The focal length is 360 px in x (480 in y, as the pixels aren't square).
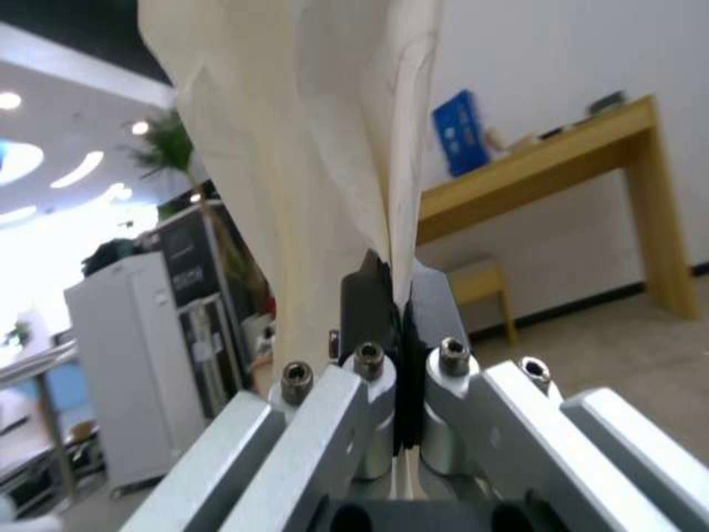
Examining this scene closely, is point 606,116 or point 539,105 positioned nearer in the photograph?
point 606,116

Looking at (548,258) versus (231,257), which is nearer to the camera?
(548,258)

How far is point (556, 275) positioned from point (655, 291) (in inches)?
18.02

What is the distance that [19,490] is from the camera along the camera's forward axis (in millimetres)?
2412

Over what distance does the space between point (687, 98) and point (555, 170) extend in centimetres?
72.3

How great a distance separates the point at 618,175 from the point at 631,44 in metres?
0.506

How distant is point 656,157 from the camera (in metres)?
1.555

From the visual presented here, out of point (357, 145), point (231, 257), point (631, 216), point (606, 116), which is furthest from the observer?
point (231, 257)

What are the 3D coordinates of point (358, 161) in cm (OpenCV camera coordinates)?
(0.1, -2.7, 12.5)

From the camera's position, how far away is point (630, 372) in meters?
1.400

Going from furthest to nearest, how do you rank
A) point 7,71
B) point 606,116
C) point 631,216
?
point 7,71, point 631,216, point 606,116

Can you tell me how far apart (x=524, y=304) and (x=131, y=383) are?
2.302 m

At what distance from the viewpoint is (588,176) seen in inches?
76.17

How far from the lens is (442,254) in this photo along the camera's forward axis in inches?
90.57

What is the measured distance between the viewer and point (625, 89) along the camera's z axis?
1.897 m

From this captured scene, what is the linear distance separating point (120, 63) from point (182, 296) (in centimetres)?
273.4

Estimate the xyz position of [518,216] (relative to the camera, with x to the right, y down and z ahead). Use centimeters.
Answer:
(97.8, -22.4, 216.1)

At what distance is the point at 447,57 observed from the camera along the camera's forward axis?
2061 millimetres

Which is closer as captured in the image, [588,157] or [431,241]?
[588,157]

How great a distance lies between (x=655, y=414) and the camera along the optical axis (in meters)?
1.158

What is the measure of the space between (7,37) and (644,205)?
5206 millimetres

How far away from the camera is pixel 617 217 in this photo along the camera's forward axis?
6.580 ft

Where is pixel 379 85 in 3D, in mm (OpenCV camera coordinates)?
(8, -45, 118)
